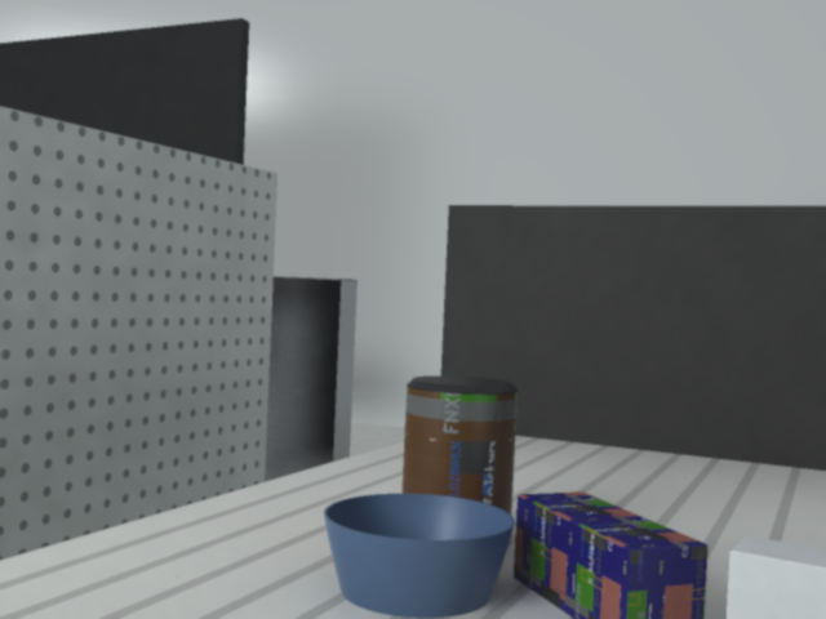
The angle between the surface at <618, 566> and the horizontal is 90°.
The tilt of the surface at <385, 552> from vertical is 13°.
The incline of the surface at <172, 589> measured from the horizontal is 0°.
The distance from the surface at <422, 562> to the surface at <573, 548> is 0.082 m.
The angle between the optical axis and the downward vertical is 89°.
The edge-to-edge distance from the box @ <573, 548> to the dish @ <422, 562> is 0.012 m.
